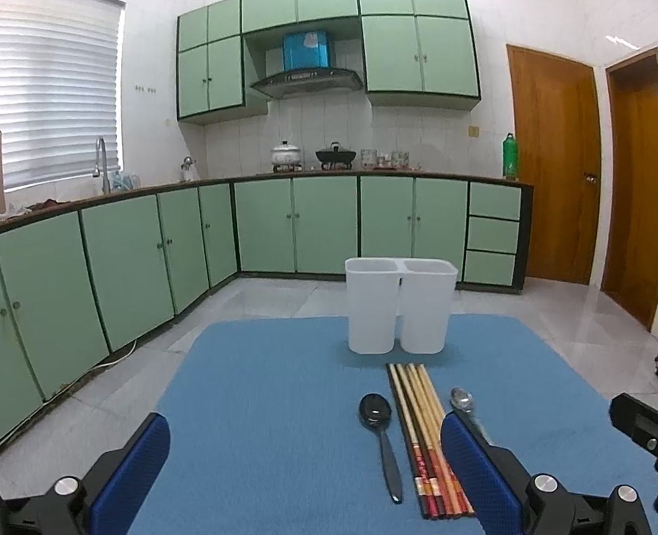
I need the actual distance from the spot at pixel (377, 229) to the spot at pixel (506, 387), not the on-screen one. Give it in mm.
1908
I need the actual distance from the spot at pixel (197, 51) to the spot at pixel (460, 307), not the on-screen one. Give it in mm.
2747
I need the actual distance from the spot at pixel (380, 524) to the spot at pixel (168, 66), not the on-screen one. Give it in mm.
3054
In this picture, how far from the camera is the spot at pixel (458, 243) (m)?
2.123
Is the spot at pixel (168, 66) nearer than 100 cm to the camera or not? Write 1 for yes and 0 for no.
0
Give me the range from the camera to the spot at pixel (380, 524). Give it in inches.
8.0
